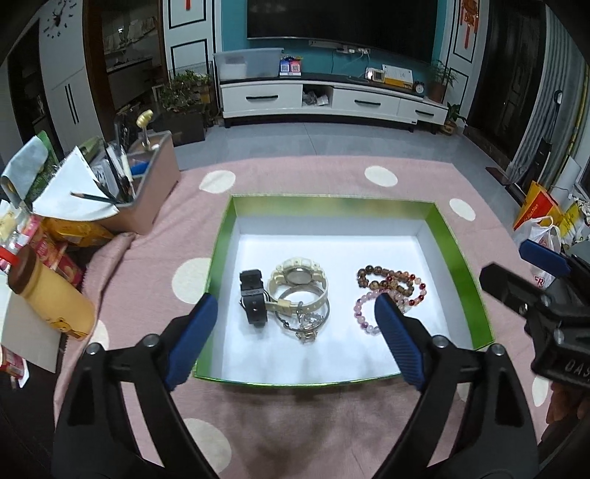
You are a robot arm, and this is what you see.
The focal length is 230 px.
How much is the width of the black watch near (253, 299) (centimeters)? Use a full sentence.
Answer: The black watch near (253, 299) is approximately 2.2 cm in width.
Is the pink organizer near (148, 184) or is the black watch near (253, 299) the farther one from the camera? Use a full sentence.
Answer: Looking at the pink organizer near (148, 184) and the black watch near (253, 299), the one further back is the pink organizer.
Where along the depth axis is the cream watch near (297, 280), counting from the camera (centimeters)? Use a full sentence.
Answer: The camera is separated from the cream watch near (297, 280) by 25.3 cm.
